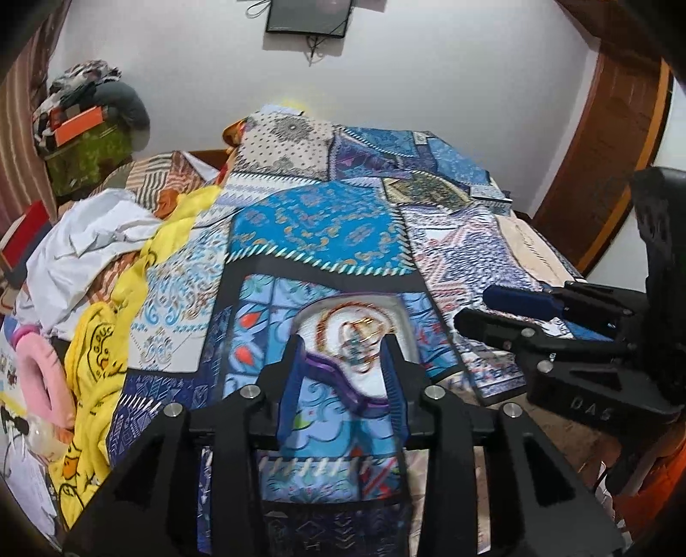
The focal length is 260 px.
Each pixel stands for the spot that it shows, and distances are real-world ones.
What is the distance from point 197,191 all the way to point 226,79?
106.8cm

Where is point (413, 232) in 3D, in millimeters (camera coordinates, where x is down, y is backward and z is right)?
(-63, -359, 97)

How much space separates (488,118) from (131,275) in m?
1.982

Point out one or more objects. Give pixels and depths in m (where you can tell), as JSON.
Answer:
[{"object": "patchwork bedspread", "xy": [318, 226], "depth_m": 0.332}, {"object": "yellow printed cloth", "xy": [98, 342]}, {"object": "wooden door", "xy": [600, 150]}]

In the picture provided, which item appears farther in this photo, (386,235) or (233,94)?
(233,94)

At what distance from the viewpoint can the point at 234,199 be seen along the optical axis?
488 mm

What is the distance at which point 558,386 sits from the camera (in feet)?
0.223

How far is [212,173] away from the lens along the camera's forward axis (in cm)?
81.8

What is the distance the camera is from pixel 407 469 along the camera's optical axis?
13.7 cm

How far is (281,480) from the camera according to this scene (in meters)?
0.129

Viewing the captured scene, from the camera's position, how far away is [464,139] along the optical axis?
4.789 ft

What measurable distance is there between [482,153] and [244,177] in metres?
1.704

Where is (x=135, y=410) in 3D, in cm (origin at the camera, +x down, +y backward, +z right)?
(12.7, -16.6, -19.7)

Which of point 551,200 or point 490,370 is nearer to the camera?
point 490,370

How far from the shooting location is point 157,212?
2.128 feet

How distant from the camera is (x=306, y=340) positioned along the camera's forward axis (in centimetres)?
19.4

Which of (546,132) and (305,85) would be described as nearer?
(305,85)

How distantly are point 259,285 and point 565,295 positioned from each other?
0.249 m
